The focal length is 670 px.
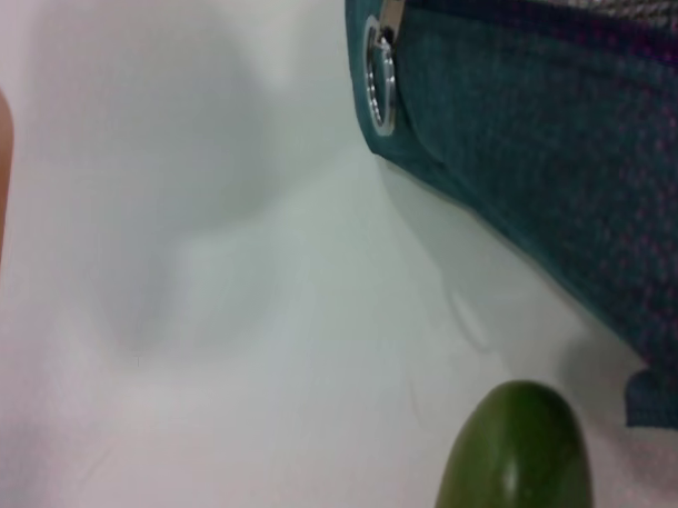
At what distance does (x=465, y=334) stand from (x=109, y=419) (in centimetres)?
13.1

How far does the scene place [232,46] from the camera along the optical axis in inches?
11.17

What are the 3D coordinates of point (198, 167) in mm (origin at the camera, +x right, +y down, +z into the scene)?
(-56, -35, 269)

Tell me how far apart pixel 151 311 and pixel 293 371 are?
0.06 metres

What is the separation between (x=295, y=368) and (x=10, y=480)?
0.356ft

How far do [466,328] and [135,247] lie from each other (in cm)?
13.0

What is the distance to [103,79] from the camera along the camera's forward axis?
0.941ft

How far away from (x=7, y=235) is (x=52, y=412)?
0.07 meters

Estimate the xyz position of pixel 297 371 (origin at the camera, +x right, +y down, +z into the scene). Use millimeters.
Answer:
(-15, 42, 240)

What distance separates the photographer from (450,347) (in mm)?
235

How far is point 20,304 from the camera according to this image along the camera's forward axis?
26.1cm

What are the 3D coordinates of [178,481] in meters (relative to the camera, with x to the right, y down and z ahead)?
(-0.055, 0.079, 0.234)

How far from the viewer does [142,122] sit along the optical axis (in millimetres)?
278

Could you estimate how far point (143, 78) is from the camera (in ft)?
0.93

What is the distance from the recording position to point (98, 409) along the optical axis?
24.6 cm

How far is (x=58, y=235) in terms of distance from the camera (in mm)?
268

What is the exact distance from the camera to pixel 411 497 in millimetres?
222

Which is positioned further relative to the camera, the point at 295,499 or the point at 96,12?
the point at 96,12

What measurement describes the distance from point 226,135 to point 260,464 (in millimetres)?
128
